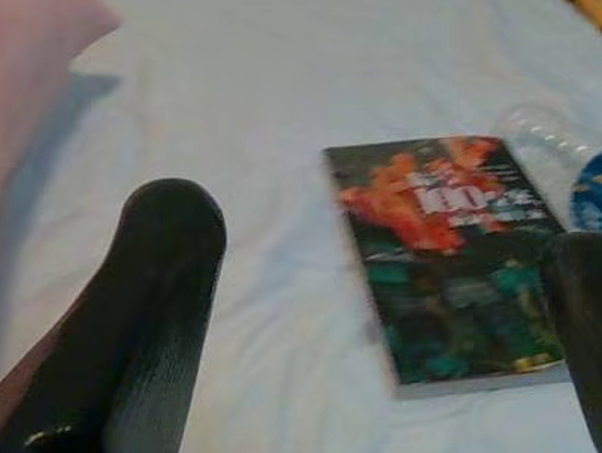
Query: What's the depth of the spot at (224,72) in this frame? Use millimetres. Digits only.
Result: 549
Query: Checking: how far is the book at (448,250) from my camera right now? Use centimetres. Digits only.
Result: 36.7
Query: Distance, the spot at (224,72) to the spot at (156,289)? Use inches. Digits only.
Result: 19.7
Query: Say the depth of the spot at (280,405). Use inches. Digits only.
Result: 11.3
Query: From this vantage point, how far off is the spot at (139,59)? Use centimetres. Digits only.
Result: 55.2
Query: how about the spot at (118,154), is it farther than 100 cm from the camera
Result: no
